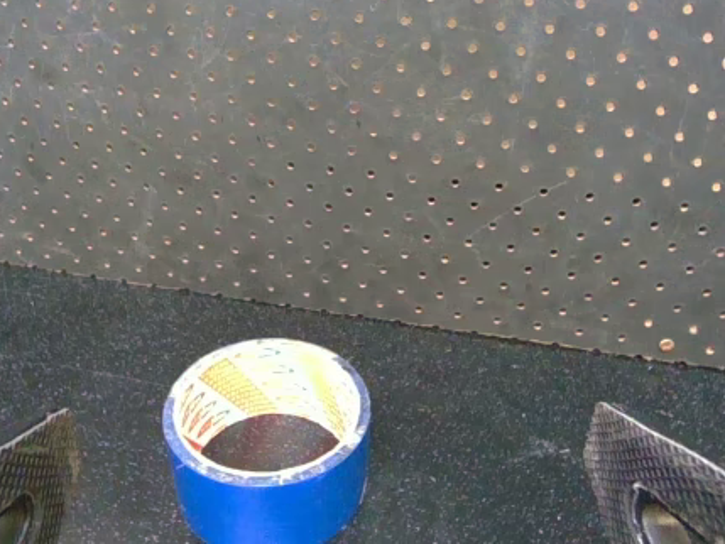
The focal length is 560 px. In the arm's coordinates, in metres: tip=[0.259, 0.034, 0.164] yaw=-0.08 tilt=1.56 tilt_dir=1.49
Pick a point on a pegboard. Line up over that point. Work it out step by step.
Pegboard: at (474, 156)
Going straight down, the gripper lands: below the image
Gap right in the image ≈ 0.078 m
Gap up in the image ≈ 0.238 m
Image right, in the arm's axes = (cos(yaw), sin(yaw)) = (cos(-0.08), sin(-0.08)) = (0.997, -0.080)
Image up, in the arm's axes = (-sin(yaw), cos(yaw)) = (0.080, 0.997)
Move = gap right * image right + gap up * image up = 0.078 * (0.997, -0.080) + 0.238 * (0.080, 0.997) = (0.097, 0.231) m
New position = tip + move = (0.259, 0.034) + (0.097, 0.231) = (0.356, 0.265) m
Distance to move = sqrt(0.097^2 + 0.231^2) = 0.251 m
Already lined up (within 0.02 m)? 0.251 >= 0.02, so no
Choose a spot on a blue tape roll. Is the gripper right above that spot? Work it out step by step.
Blue tape roll: at (269, 441)
Going straight down, the gripper lands: below the image
Gap right in the image ≈ -0.032 m
Gap up in the image ≈ 0.132 m
Image right, in the arm's axes = (cos(yaw), sin(yaw)) = (cos(-0.08), sin(-0.08)) = (0.997, -0.080)
Image up, in the arm's axes = (-sin(yaw), cos(yaw)) = (0.080, 0.997)
Move = gap right * image right + gap up * image up = -0.032 * (0.997, -0.080) + 0.132 * (0.080, 0.997) = (-0.021, 0.134) m
New position = tip + move = (0.259, 0.034) + (-0.021, 0.134) = (0.238, 0.168) m
Distance to move = sqrt((-0.021)^2 + 0.134^2) = 0.136 m
Lined up (within 0.02 m)? 0.136 >= 0.02, so no
